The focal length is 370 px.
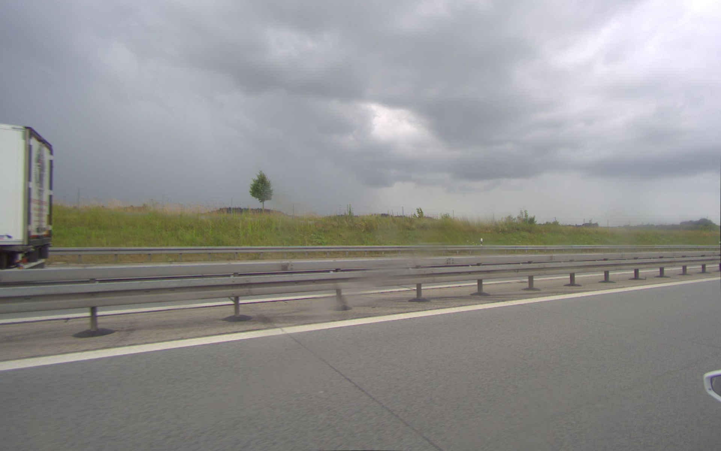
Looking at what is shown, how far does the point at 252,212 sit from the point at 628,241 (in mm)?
39978

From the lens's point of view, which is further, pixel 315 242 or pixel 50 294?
pixel 315 242

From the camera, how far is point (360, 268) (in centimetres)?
803

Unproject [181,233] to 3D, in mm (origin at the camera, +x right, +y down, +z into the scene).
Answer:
(-10157, 273, 20697)

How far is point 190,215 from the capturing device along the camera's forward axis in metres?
22.3

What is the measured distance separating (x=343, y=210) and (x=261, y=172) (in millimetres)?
8142

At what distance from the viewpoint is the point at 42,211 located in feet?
31.9

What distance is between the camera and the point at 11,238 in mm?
9241

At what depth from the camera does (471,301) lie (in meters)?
7.66

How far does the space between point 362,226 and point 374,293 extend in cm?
1788

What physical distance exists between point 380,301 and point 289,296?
236 centimetres

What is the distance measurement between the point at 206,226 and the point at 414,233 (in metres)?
15.0

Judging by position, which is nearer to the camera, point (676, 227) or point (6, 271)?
point (6, 271)

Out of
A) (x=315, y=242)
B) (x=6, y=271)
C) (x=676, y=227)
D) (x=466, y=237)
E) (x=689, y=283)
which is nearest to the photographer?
(x=6, y=271)

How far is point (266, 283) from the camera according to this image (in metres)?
6.33

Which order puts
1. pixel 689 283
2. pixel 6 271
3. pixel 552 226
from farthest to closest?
pixel 552 226 → pixel 689 283 → pixel 6 271

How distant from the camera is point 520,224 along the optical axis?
37000 millimetres

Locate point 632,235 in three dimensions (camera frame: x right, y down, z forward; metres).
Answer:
(33.55, 0.85, 46.07)

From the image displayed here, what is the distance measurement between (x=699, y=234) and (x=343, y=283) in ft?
237

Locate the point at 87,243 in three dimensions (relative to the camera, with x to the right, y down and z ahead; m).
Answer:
(-7.55, 0.41, 10.13)

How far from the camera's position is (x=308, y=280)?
6.77 m

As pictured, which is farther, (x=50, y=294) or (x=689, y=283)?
(x=689, y=283)

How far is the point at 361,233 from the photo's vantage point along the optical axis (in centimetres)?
2663
